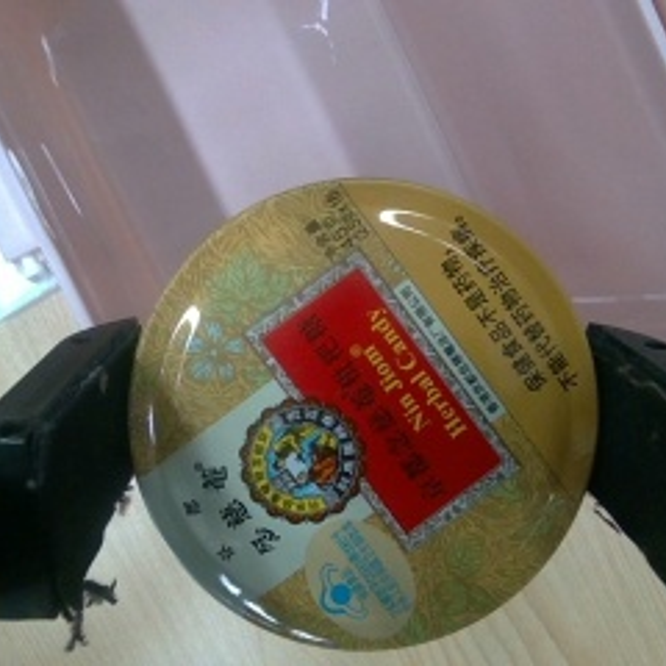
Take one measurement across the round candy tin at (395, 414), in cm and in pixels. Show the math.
Real size ≈ 6.5 cm
Endpoints: (131, 414), (595, 414)
Size in the image = 595 - 131 = 464 px
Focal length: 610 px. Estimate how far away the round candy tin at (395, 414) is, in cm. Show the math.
Distance = focal length × real size / size in the image = 610 × 6.5 / 464 = 8.5 cm
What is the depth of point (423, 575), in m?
0.08
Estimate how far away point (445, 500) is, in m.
0.08
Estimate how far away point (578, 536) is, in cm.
28.3
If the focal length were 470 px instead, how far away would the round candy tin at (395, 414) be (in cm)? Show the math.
Distance = focal length × real size / size in the image = 470 × 6.5 / 464 = 6.6 cm
